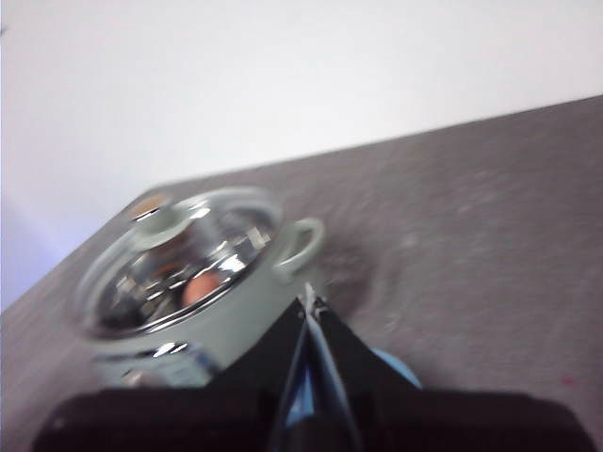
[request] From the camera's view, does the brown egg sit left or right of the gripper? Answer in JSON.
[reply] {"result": "left"}
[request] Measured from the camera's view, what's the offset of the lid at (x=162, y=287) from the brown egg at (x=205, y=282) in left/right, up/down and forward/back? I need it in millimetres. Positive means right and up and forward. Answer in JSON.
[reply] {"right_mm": -65, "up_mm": -13, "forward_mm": 53}
